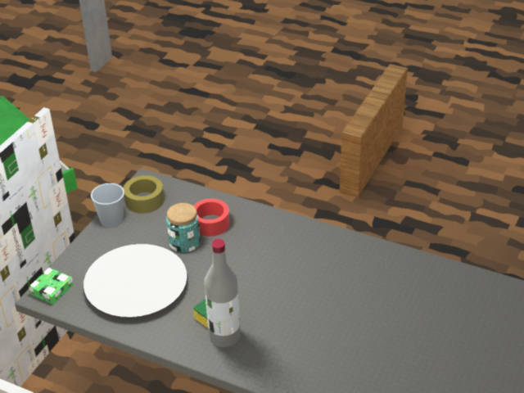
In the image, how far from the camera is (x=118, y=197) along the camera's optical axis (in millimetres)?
2624

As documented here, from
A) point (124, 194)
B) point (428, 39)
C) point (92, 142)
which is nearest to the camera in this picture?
point (124, 194)

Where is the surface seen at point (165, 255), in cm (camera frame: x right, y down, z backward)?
(-25.2, 15.5, -249.7)

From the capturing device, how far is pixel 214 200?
261.8cm

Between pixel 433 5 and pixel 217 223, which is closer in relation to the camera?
pixel 217 223

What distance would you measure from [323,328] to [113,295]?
1.766ft

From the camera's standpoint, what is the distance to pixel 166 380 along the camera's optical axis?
3.133 meters

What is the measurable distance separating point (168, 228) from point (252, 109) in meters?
1.902

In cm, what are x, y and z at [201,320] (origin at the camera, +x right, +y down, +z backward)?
(-14.6, 30.2, -232.0)

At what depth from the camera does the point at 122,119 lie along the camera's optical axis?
14.057ft

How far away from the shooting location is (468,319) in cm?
232.2

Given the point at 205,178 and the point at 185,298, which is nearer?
the point at 185,298

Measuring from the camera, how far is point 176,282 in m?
2.423

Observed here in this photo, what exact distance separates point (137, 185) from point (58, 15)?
8.581ft

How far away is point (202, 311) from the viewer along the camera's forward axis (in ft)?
7.583

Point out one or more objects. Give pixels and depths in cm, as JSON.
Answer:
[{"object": "bottle", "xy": [222, 299], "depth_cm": 216.8}, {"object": "plate", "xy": [135, 280], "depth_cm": 244.7}]

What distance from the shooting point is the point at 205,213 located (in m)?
2.636

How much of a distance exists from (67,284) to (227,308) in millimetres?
475
